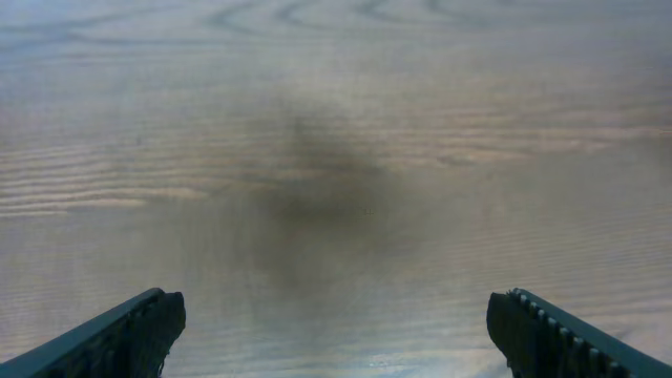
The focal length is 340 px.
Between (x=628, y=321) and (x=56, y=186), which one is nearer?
(x=628, y=321)

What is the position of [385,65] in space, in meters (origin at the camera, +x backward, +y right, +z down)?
(-0.417, 0.058, -0.151)

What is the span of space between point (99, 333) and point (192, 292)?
10.16 inches

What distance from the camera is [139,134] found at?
0.37 metres

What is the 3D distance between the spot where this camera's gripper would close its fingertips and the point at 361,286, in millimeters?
222

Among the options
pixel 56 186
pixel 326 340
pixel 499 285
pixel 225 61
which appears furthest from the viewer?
pixel 225 61

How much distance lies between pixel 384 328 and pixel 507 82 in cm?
32.0

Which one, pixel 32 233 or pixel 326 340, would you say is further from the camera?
pixel 32 233

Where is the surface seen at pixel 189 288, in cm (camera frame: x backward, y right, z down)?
(-30.6, -13.4, 8.9)

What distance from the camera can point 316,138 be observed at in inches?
14.67

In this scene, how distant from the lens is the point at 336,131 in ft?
1.23

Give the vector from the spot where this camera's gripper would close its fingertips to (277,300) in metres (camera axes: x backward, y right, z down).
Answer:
(-0.208, -0.053, 0.065)

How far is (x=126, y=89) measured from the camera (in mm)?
396

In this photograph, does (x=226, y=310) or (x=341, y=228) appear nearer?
(x=226, y=310)

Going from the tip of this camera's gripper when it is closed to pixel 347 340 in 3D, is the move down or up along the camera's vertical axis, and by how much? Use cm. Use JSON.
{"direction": "down", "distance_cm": 9.6}

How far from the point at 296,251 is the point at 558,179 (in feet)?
0.93

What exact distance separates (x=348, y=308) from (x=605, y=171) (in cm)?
31.0

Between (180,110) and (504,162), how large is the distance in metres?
0.36

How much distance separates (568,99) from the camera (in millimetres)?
401

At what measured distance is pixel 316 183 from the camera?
1.150 feet

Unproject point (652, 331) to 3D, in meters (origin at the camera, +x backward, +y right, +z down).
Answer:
(-0.297, 0.276, 0.125)

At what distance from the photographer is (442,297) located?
0.31 metres

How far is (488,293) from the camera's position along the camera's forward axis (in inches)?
12.12

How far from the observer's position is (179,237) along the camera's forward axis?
325 millimetres

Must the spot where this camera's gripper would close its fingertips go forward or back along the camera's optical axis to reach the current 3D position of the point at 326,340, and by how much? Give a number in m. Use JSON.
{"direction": "forward", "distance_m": 0.195}

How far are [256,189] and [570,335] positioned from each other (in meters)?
0.31

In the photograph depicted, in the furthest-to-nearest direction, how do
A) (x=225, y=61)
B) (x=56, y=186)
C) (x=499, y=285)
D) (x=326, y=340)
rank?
(x=225, y=61) > (x=56, y=186) > (x=499, y=285) > (x=326, y=340)
